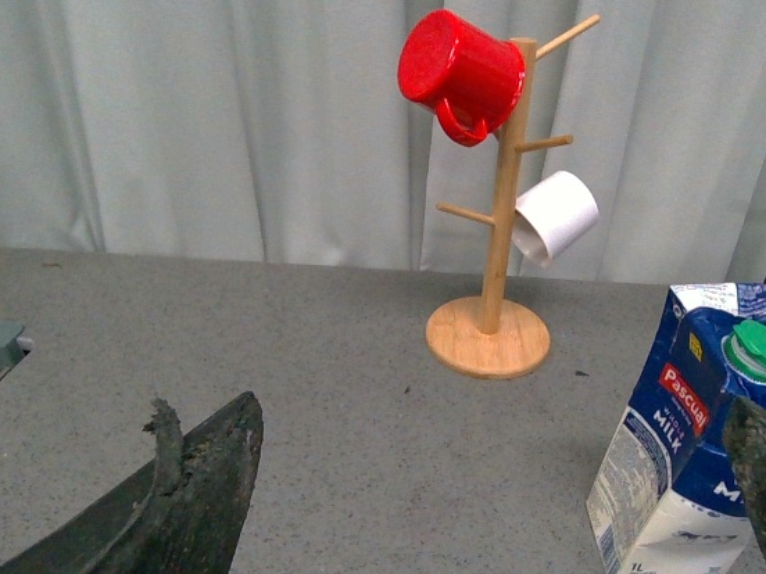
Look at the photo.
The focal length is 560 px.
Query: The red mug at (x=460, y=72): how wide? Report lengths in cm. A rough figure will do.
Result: 9 cm
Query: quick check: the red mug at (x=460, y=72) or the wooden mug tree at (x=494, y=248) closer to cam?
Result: the red mug
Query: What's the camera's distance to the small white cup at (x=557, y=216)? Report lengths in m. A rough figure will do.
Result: 0.50 m
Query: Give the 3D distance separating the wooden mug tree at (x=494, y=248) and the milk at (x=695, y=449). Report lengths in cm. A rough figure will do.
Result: 28 cm
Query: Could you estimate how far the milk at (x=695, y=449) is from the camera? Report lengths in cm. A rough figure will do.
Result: 28 cm
